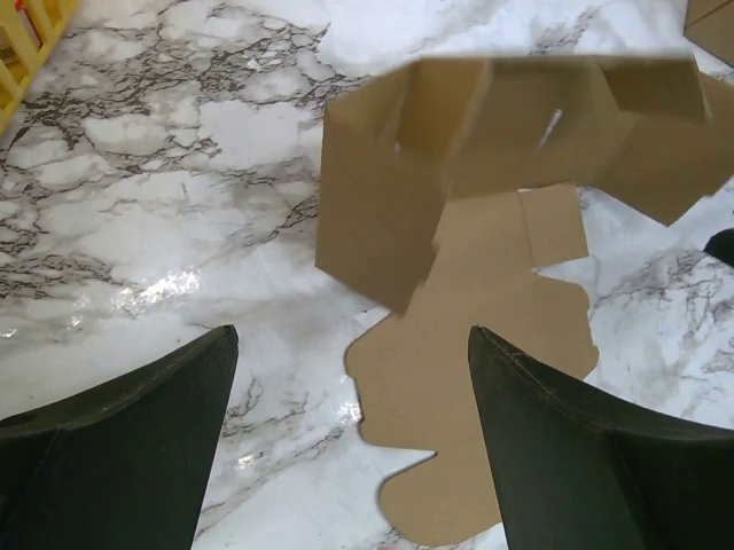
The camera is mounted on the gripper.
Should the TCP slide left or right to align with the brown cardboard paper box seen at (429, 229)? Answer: From what I can see, right.
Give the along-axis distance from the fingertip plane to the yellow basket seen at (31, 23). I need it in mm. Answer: The yellow basket seen at (31, 23): 140 mm.
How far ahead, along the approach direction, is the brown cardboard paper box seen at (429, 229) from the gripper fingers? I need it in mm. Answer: Roughly 60 mm ahead of the tips.
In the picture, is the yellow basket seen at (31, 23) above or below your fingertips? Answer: In the picture, the yellow basket seen at (31, 23) is above the fingertips.
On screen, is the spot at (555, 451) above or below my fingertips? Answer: In the picture, the spot at (555, 451) is below the fingertips.
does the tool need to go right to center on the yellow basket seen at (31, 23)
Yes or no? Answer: No.
